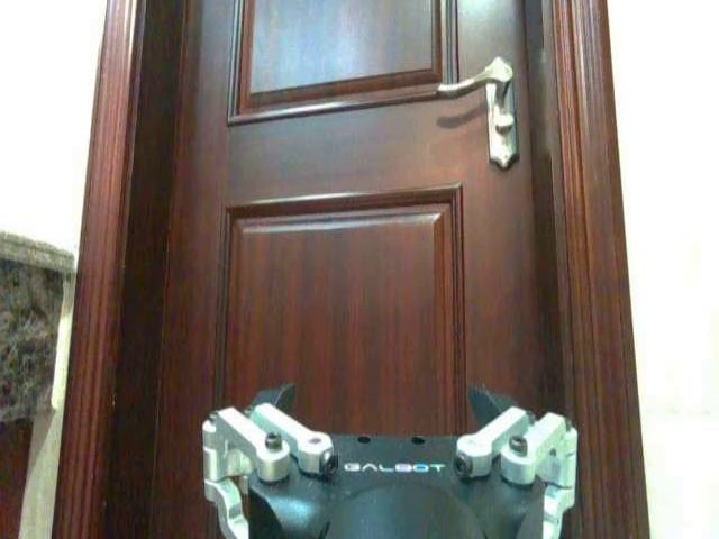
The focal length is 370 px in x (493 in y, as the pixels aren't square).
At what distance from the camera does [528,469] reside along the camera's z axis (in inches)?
5.23

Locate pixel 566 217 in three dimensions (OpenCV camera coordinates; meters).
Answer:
(0.278, -0.058, 0.499)

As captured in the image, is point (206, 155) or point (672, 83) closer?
point (672, 83)

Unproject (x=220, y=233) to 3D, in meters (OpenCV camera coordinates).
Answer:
(-0.285, -0.061, 0.727)

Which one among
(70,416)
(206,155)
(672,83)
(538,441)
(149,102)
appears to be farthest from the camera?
(206,155)

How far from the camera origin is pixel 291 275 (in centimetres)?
69.2

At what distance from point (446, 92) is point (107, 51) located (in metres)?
0.614

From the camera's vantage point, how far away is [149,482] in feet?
2.227

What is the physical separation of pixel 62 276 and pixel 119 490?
286 millimetres

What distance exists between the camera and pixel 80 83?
2.384 ft

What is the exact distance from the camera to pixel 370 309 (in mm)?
651

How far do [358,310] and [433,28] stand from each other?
415mm

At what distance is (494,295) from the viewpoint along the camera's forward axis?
60.3 centimetres

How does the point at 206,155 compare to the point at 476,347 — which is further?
the point at 206,155

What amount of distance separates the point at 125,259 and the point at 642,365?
2.601 ft

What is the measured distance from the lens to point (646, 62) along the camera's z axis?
1.628 feet

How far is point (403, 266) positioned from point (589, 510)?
0.366 metres

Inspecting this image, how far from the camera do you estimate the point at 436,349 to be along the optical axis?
618 millimetres

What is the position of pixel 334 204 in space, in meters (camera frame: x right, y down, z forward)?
(-0.055, -0.096, 0.684)

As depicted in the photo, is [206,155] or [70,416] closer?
[70,416]

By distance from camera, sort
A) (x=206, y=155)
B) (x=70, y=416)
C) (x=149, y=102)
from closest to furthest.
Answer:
(x=70, y=416) < (x=149, y=102) < (x=206, y=155)

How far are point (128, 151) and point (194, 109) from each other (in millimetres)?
162

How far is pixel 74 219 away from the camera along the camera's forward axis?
692mm
